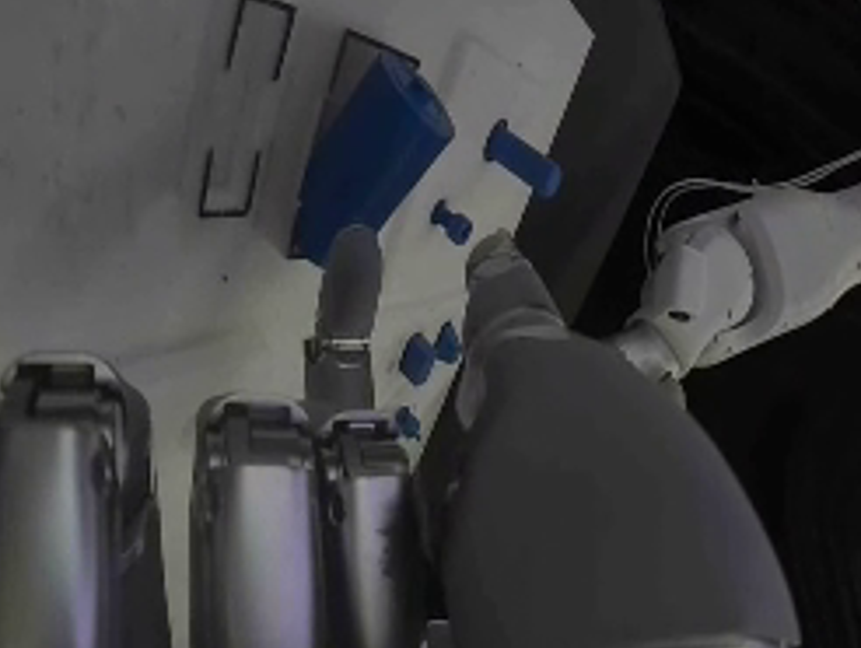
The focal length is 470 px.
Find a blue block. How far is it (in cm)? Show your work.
Location: (397, 127)
Endpoints: (324, 140), (405, 195)
Size in the image = √((405 - 324)² + (195 - 140)²) = 98 px
Actual size ≈ 3.1 cm
Distance = focal length · actual size / size in the image = 470 · 3.1 / 98 = 14.9 cm
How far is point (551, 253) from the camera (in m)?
0.464
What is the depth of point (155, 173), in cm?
12.3
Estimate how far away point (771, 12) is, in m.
0.989
